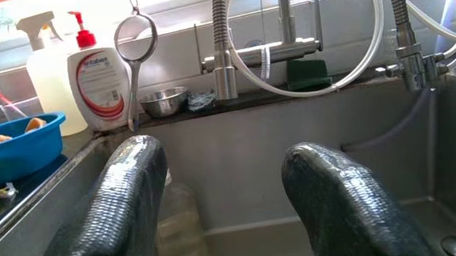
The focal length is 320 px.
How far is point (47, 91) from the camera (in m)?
0.54
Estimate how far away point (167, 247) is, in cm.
51.1
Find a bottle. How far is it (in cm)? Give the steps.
Location: (97, 72)
Endpoints: (69, 71), (127, 71)
Apparent span = 127 − 69 = 58 px
Physical span ≈ 9.1 cm
Distance = focal length × physical span ÷ apparent span = 320 × 9.1 ÷ 58 = 50.2 cm
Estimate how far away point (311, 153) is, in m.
0.08
